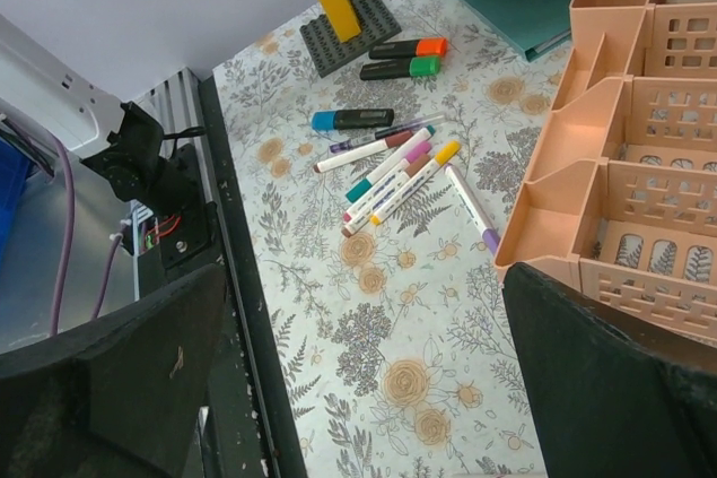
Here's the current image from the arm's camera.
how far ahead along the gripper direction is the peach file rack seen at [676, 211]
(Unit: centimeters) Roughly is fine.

15 cm

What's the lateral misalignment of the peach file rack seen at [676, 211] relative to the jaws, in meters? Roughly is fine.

right by 0.23 m

